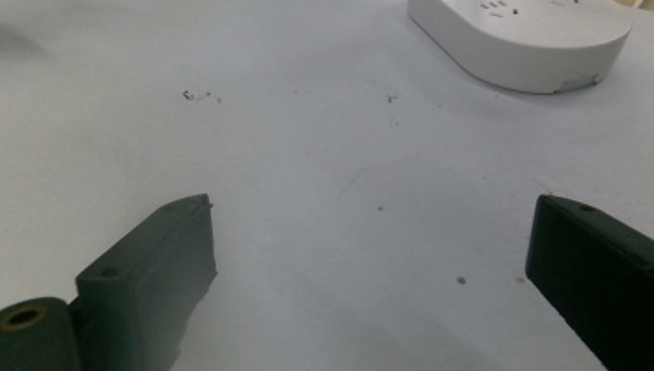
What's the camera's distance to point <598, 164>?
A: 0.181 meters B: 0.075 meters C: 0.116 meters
A: 0.181 meters
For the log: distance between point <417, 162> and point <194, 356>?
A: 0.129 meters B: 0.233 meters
A: 0.129 meters
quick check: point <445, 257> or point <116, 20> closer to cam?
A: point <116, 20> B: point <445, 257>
B: point <445, 257>
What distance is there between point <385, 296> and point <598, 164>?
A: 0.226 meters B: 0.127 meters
B: 0.127 meters
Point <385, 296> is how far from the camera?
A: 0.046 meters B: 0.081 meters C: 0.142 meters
C: 0.142 meters
